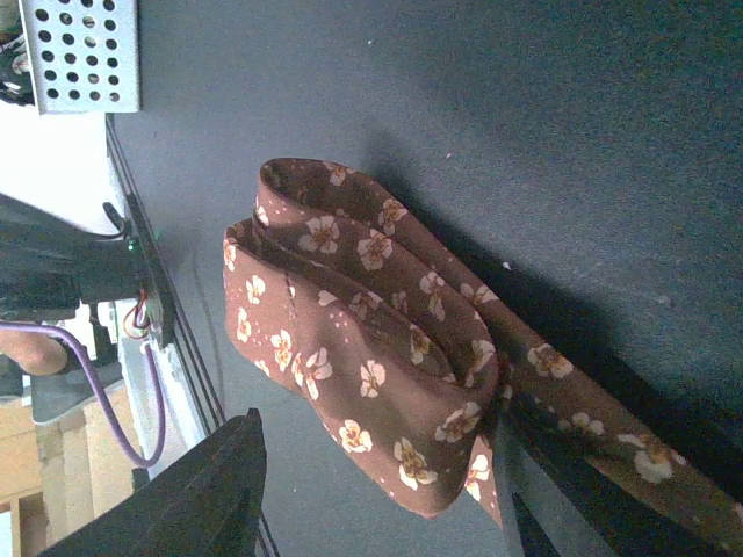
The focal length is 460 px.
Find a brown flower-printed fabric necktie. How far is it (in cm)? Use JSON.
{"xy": [352, 306], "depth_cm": 11.0}
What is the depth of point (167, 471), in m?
0.067
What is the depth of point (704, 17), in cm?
6.8
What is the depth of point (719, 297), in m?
0.070
